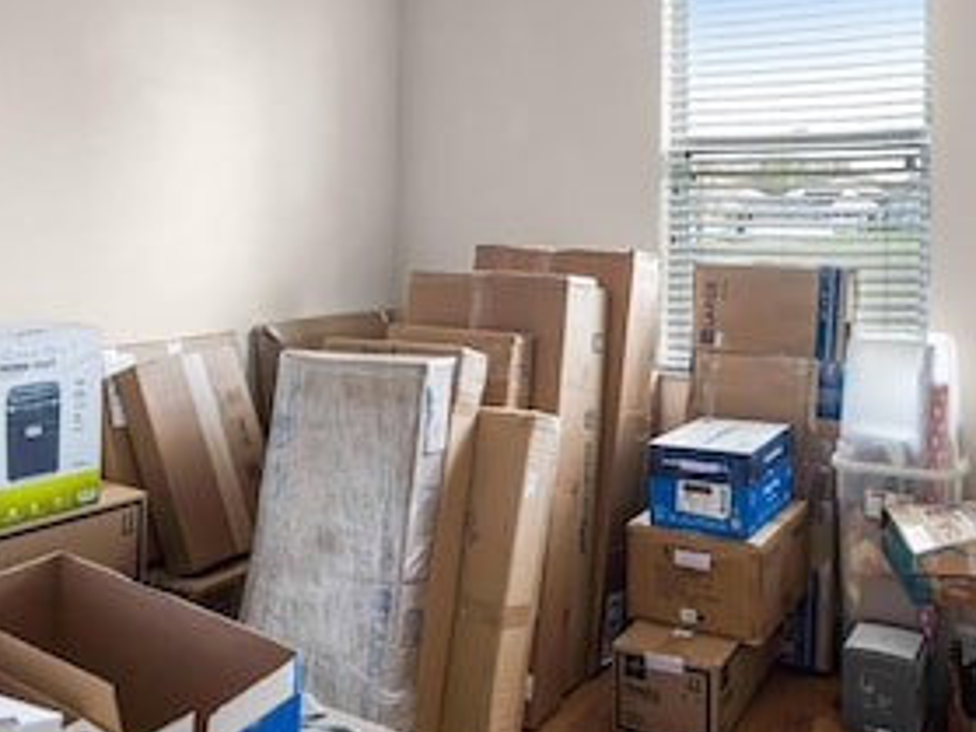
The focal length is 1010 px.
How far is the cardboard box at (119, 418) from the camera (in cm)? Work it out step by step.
Edge pixels: (121, 345), (123, 484)
True size ≈ 39.5 cm
Size in the image = √((123 − 121)² + (484 − 345)²) = 139 px
Distance = focal length × true size / size in the image = 1010 × 39.5 / 139 = 287.0 cm
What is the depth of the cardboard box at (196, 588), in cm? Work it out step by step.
Edge pixels: (147, 568), (244, 590)
True size ≈ 28.4 cm
Size in the image = √((244 − 147)² + (590 − 568)²) = 99 px
Distance = focal length × true size / size in the image = 1010 × 28.4 / 99 = 289.7 cm
